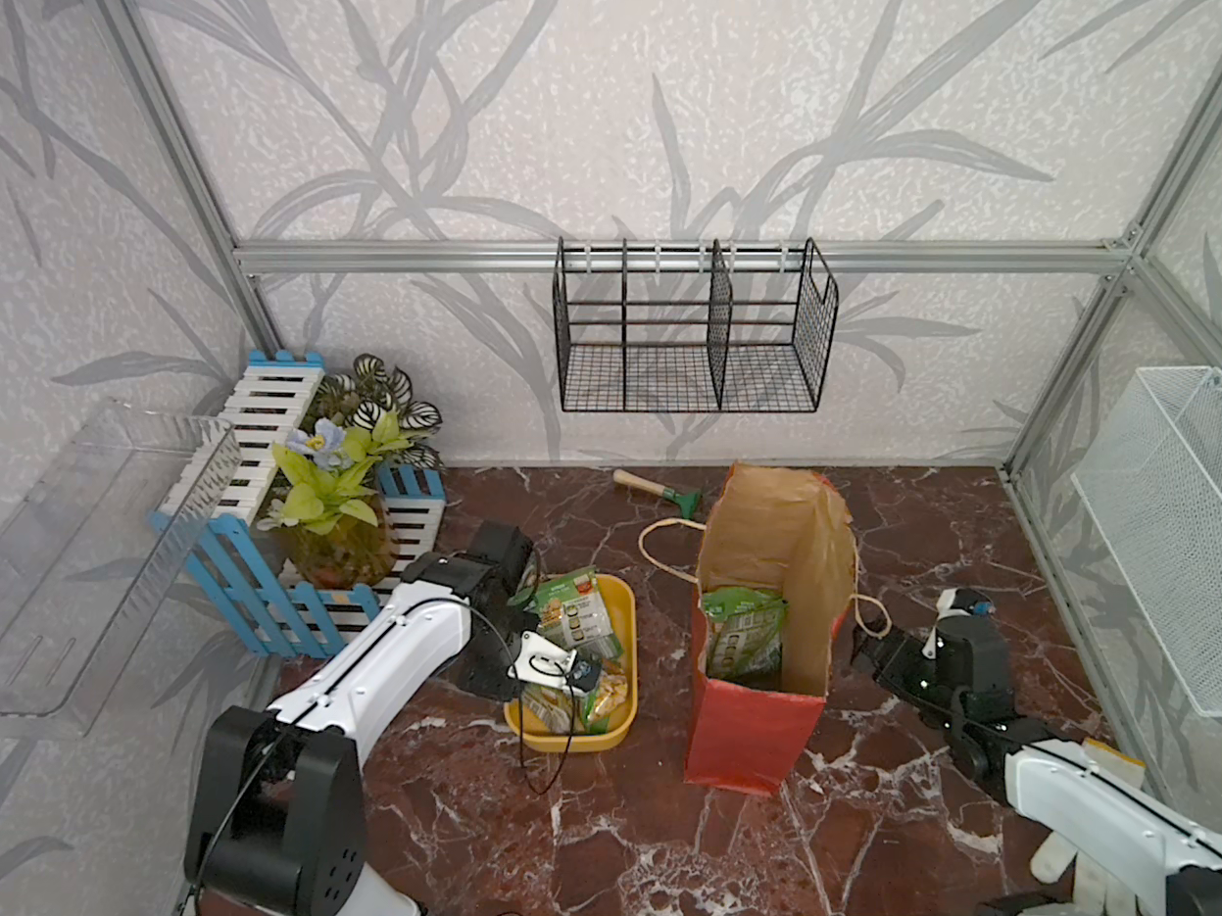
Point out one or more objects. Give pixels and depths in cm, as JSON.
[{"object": "potted artificial plant", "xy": [334, 505], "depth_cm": 85.1}]
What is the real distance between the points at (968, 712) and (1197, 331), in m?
0.558
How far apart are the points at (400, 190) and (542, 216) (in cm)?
18.0
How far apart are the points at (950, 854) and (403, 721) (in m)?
0.692
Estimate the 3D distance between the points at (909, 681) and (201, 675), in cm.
87.1
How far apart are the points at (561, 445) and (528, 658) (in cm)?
56.3
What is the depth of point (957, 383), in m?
1.162
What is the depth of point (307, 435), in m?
0.866
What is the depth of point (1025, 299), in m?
1.042
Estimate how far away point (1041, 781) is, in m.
0.585
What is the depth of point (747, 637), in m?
0.964
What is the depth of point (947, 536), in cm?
114.6
